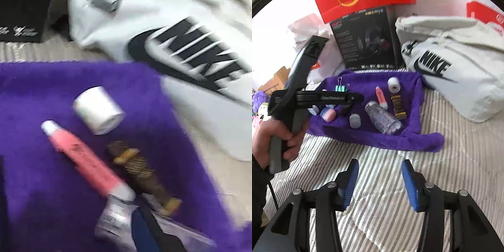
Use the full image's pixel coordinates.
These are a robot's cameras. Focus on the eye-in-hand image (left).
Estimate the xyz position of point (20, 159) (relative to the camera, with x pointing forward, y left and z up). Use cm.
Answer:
(18.0, 7.8, -2.5)

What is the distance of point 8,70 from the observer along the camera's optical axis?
0.620 feet

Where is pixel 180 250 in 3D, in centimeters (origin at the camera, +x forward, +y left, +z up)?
(8.4, -2.2, -4.3)

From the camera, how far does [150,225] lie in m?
0.097

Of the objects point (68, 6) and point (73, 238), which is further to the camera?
point (68, 6)

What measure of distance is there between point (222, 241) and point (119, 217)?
0.095 m

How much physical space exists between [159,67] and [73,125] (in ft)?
0.352

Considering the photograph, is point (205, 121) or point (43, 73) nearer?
point (43, 73)

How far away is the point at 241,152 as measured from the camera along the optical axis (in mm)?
292

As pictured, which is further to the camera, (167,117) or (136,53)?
(136,53)

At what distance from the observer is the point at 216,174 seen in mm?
270

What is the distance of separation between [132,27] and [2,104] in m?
0.148

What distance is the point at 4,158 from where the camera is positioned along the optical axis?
17.4 cm

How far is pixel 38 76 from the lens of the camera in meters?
0.205

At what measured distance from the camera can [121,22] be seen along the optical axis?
252 mm

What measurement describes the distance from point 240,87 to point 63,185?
19.3 centimetres

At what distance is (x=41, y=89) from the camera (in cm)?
21.2

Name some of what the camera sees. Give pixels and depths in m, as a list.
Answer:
- pink marker (87, 161): 0.191 m
- purple terry towel (25, 100): 0.208 m
